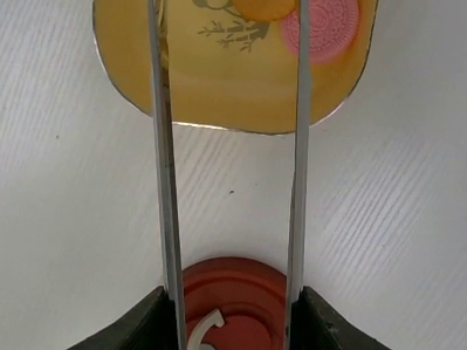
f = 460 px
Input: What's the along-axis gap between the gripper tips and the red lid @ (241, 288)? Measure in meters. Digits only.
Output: 0.084
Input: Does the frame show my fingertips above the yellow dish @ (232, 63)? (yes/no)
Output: no
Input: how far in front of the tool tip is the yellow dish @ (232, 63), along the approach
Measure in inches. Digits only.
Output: 6.5
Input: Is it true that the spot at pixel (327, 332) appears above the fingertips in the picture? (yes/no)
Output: no
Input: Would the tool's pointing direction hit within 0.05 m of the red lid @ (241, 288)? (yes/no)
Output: no
